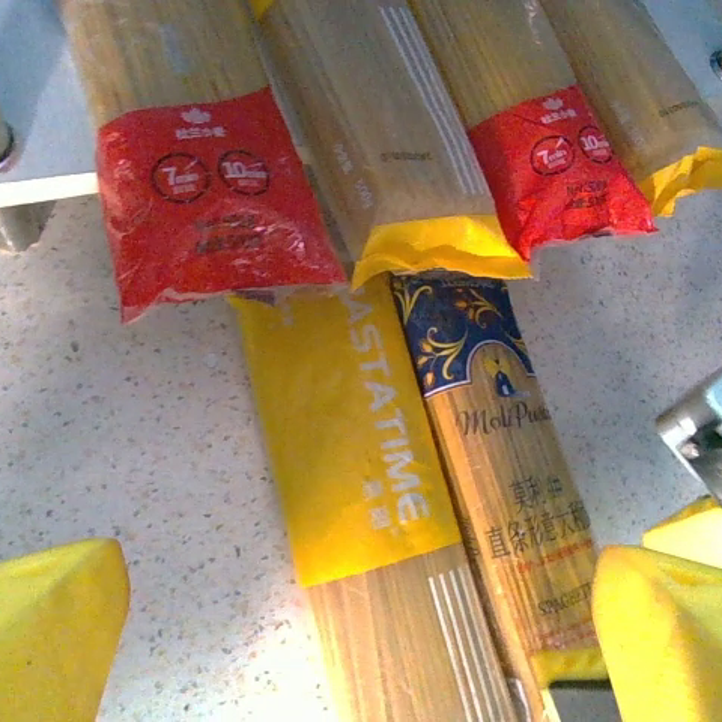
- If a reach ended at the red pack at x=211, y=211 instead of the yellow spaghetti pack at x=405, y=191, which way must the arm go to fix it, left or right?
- Right.
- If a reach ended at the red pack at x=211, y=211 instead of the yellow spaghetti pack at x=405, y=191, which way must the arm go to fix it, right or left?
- Right.
